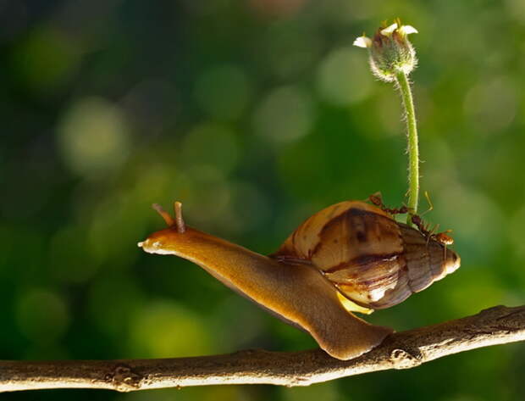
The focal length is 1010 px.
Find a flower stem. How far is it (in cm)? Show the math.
Location: (411, 141)
Edge pixels: (402, 71), (411, 222)
Size in the image = √((411 − 402)² + (222 − 71)²) = 151 px
True size ≈ 2.2 cm
Depth = focal length × true size ÷ size in the image = 1010 × 2.2 ÷ 151 = 14.7 cm
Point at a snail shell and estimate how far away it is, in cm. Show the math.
Location: (367, 253)
Edge pixels: (290, 236), (454, 270)
Size in the image = √((454 − 290)² + (270 − 236)²) = 167 px
True size ≈ 2.4 cm
Depth = focal length × true size ÷ size in the image = 1010 × 2.4 ÷ 167 = 14.5 cm
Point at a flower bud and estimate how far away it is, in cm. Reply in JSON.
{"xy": [389, 51], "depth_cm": 14.4}
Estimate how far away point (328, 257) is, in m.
0.145
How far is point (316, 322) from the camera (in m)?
0.146
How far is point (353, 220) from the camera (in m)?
0.143
